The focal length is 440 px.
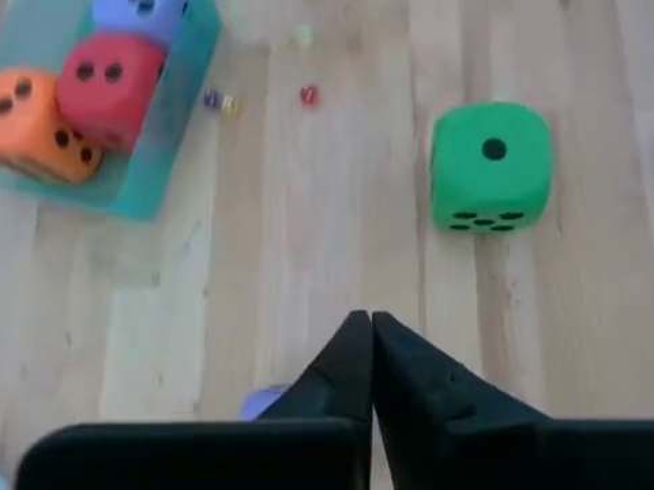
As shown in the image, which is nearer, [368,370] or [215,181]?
[368,370]

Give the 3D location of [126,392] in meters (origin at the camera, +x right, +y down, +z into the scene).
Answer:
(-0.178, 0.131, 0.387)

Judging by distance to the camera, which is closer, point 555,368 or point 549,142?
point 549,142

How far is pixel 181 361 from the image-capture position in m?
0.387

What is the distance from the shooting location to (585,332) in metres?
0.345

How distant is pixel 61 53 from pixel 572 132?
1.706 feet

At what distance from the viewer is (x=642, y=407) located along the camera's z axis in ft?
1.074

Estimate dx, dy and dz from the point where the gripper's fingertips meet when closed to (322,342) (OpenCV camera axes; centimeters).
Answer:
(-1.4, 6.2, 26.4)

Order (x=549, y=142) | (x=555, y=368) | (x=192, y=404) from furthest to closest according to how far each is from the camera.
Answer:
(x=192, y=404) > (x=555, y=368) > (x=549, y=142)

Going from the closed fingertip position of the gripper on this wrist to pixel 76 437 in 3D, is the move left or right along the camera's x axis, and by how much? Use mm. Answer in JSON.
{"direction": "left", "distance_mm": 31}

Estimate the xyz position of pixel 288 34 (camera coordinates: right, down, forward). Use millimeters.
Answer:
(-39, -214, 450)

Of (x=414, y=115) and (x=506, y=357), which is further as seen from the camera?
(x=414, y=115)

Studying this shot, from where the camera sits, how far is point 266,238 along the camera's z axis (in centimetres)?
40.2

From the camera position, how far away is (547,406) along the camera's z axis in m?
0.337

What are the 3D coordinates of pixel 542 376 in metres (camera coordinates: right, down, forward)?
(0.169, 0.103, 0.342)

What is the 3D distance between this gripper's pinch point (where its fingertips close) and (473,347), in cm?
27.5

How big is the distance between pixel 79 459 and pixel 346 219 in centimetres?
36.4

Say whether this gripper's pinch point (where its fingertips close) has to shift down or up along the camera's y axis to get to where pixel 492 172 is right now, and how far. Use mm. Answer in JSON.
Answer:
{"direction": "up", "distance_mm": 71}

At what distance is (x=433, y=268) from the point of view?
1.228ft

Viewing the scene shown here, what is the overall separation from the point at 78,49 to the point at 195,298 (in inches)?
9.26

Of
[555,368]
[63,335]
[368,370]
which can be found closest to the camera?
[368,370]

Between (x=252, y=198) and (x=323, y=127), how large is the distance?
0.095 metres

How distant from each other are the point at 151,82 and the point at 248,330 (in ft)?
0.745

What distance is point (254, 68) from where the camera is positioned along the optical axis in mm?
446

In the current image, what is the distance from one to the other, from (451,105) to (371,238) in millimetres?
146

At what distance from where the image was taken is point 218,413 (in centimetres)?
37.2

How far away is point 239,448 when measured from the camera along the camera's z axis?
0.035m
